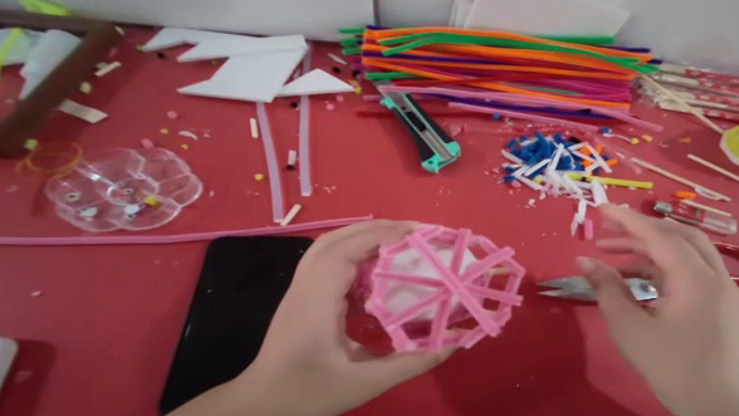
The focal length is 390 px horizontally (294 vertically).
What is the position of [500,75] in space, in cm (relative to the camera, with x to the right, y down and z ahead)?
(14.2, -18.8, 42.4)

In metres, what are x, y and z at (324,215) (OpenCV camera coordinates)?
(-0.035, 0.009, 0.342)

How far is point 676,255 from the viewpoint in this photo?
0.577ft

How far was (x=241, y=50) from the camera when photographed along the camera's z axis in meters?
0.477

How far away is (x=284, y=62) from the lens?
0.462 meters

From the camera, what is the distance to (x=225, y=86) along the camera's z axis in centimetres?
44.4

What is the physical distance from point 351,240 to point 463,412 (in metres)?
0.172

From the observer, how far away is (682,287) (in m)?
0.169

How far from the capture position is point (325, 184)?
36.6cm

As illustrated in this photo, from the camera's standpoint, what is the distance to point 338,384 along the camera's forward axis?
182 mm

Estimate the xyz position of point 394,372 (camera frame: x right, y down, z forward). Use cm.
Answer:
(1.2, 10.5, 18.3)

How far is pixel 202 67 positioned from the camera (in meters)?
0.472

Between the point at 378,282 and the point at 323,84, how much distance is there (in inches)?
13.32

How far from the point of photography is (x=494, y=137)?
0.393 m

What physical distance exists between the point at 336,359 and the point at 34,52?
474 millimetres
